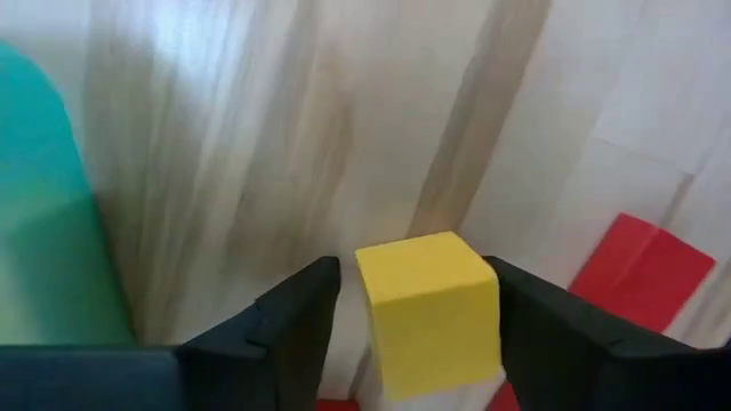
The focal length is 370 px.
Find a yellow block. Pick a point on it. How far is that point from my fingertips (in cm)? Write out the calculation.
Where the fingertips would meet: pixel (403, 273), depth: about 11.0 cm
Yellow block: pixel (430, 280), depth: about 8.2 cm
Ahead = object depth - fingertip depth = 8.2 - 11.0 = -2.8 cm
Right of the fingertips: about 0.3 cm
Down from the fingertips: about -0.3 cm
Distance = sqrt(ahead^2 + right^2 + down^2) = sqrt((-2.8)^2 + 0.3^2 + (-0.3)^2) = 2.8 cm
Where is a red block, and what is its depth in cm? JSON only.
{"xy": [643, 273], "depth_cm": 11.3}
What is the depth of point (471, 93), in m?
0.095
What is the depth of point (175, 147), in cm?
8.9
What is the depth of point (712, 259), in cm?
11.6
